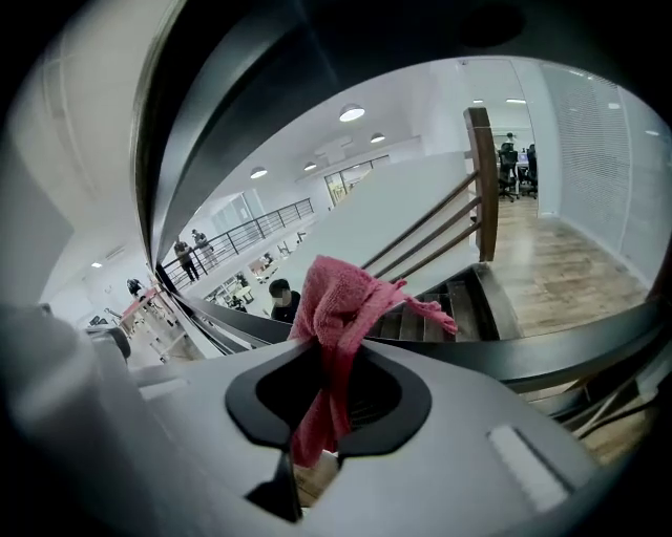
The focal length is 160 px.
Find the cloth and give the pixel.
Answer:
(338, 299)

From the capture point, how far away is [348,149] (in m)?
5.204

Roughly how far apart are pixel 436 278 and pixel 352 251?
894 millimetres

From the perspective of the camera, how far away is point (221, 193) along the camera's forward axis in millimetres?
3978

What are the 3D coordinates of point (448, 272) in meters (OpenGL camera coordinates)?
(1.051, -0.088, -1.284)

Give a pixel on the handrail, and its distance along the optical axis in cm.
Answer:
[425, 217], 117.4 cm

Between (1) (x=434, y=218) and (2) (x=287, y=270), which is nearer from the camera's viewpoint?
(1) (x=434, y=218)

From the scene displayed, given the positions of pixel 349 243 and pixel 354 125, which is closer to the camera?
pixel 349 243

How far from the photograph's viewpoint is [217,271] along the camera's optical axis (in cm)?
395.9

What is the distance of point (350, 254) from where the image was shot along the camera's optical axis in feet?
5.649

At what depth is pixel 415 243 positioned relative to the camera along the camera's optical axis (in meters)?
1.325

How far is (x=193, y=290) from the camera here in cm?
333.6

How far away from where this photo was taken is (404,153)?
4965 mm

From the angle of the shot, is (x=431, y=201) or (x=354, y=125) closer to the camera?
(x=431, y=201)

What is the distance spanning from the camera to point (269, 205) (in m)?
5.765

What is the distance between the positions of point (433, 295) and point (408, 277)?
29.5 cm

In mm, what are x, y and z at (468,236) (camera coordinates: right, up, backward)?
(1109, 218, -1080)

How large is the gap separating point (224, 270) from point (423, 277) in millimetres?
4945

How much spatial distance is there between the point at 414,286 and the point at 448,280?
36.4 centimetres
